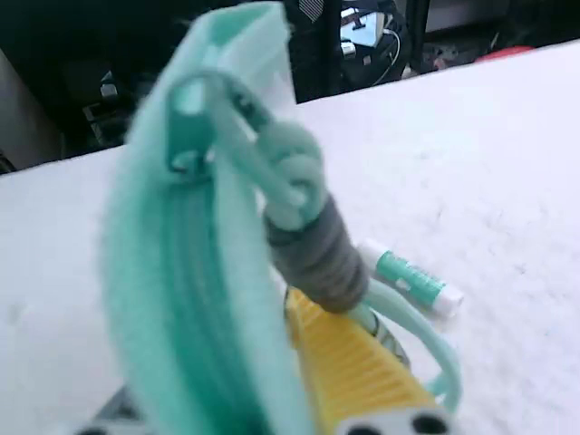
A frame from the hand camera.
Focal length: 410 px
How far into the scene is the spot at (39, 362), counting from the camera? 11.0 in
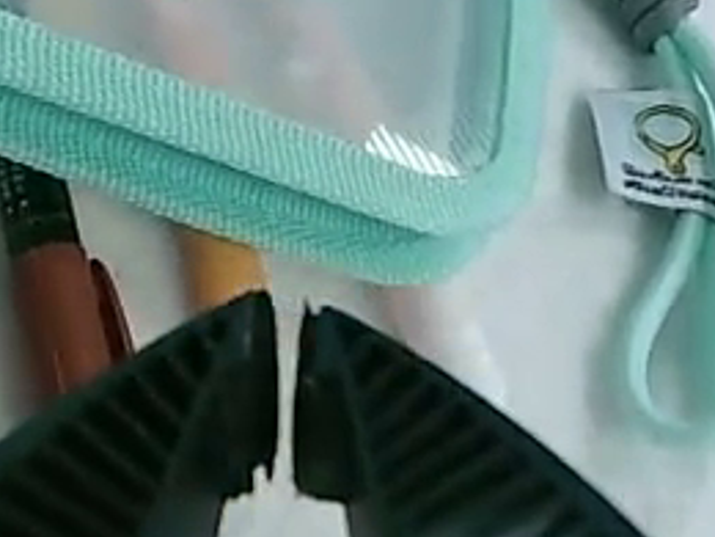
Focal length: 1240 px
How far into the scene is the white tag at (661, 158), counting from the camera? 9.7 in
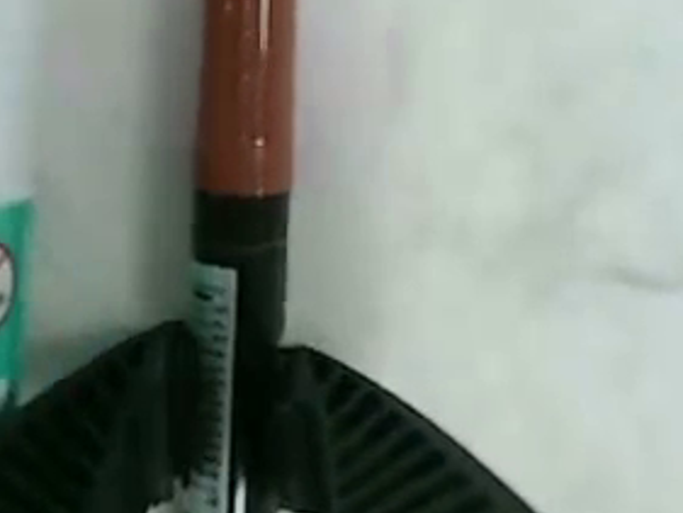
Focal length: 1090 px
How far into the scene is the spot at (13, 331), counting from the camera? 4.6 in
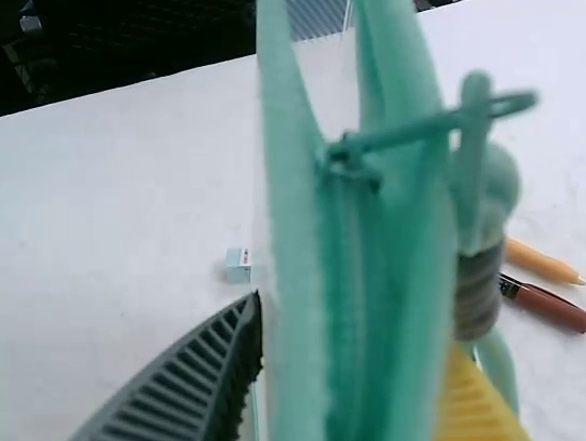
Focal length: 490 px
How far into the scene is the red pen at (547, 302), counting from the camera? 10.4 in
